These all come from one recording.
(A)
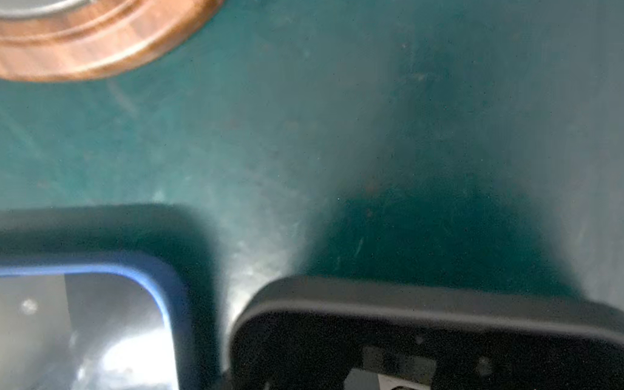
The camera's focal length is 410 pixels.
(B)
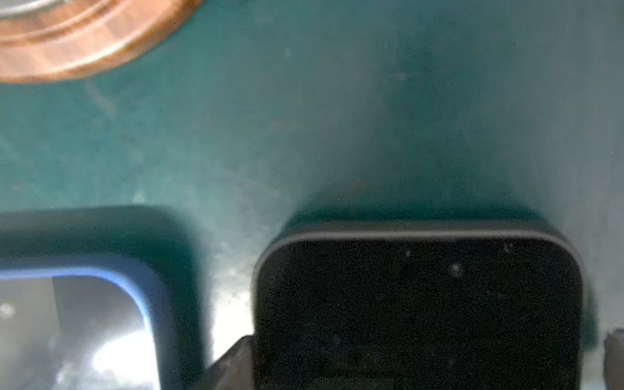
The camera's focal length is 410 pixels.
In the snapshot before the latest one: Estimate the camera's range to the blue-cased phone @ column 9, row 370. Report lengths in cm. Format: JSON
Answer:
{"answer_cm": 11.7}
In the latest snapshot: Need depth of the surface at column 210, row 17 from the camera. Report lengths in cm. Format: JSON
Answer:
{"answer_cm": 9.6}
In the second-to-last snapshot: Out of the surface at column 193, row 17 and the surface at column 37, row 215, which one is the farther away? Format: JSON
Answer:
{"answer": "surface at column 37, row 215"}
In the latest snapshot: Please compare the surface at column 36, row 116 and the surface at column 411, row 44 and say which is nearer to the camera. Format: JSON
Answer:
{"answer": "surface at column 411, row 44"}
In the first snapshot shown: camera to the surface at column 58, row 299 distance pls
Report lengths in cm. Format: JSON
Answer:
{"answer_cm": 10.9}
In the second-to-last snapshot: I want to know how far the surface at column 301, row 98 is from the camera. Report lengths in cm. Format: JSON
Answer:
{"answer_cm": 9.5}
